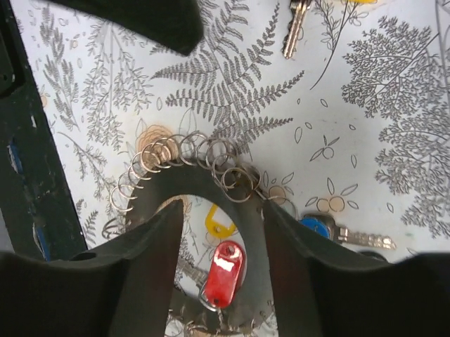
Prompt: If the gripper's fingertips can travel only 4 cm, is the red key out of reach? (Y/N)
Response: Y

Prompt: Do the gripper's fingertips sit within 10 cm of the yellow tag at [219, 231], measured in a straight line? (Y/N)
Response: Y

